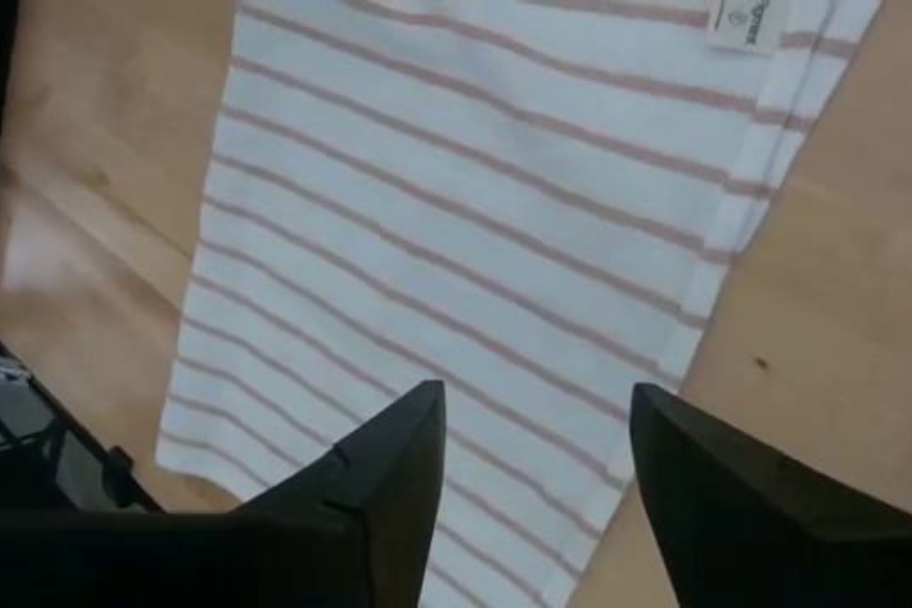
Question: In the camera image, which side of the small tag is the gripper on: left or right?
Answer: left

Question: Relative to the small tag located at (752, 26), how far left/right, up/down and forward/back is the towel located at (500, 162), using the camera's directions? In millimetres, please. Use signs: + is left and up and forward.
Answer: +112, -46, +59

